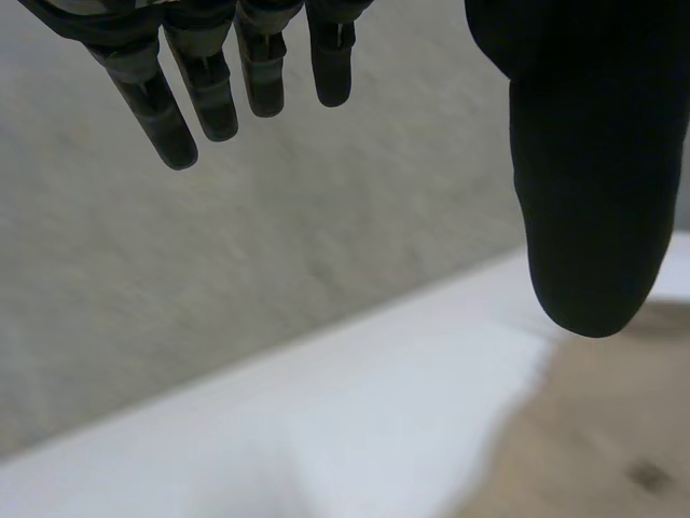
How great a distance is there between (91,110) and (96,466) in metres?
0.470

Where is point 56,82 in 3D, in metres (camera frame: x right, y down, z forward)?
(-0.384, -0.239, 0.556)

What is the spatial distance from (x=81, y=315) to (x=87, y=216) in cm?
14.6

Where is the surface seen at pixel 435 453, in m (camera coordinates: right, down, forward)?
(0.101, 0.217, 0.478)

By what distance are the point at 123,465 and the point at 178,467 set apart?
8.0 cm

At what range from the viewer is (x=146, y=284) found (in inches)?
25.25

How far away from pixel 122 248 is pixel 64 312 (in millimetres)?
121

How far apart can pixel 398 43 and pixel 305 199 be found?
321mm

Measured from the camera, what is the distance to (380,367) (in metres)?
0.635

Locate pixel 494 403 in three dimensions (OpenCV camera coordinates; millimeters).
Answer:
(190, 180, 541)

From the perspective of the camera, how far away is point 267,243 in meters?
0.708

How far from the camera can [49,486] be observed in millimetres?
512

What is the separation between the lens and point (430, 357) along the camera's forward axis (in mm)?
645

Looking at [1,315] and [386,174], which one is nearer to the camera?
[1,315]

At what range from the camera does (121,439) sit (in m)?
0.568

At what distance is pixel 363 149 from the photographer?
75.0cm

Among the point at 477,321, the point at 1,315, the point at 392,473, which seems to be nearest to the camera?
the point at 392,473

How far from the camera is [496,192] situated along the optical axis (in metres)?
0.890

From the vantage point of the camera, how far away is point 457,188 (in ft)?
2.776

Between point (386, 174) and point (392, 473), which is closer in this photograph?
point (392, 473)

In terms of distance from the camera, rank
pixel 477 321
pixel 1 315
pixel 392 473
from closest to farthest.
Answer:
pixel 392 473 → pixel 1 315 → pixel 477 321

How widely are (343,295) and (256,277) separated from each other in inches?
6.54
